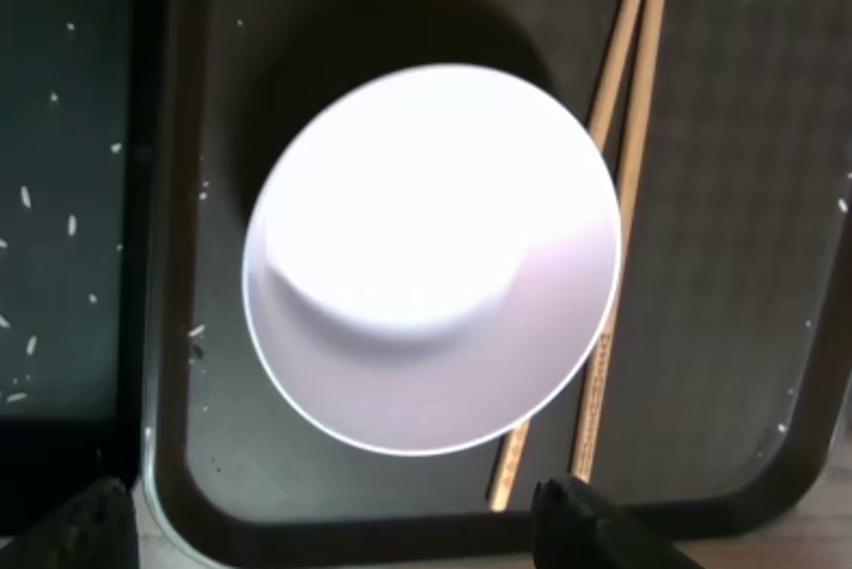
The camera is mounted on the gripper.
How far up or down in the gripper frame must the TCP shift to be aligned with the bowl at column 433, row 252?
down 35 millimetres
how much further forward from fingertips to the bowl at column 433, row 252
160 millimetres
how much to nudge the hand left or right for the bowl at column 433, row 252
right 38 millimetres
